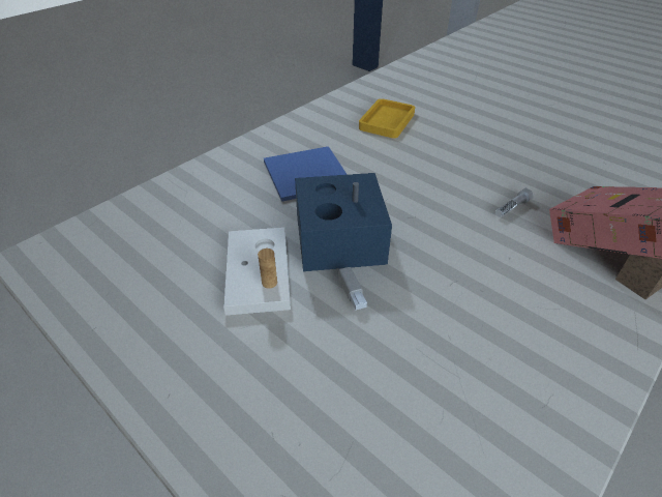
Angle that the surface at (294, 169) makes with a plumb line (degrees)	90
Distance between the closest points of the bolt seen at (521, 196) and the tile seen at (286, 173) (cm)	17.8
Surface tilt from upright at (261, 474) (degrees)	90
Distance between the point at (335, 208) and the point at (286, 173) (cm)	15.1
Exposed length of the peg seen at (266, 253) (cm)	3.9
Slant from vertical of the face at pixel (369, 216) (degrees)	90
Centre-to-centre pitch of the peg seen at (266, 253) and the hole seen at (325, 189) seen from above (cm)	11.3
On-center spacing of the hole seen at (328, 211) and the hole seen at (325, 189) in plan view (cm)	3.8
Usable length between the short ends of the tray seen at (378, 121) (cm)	8.0
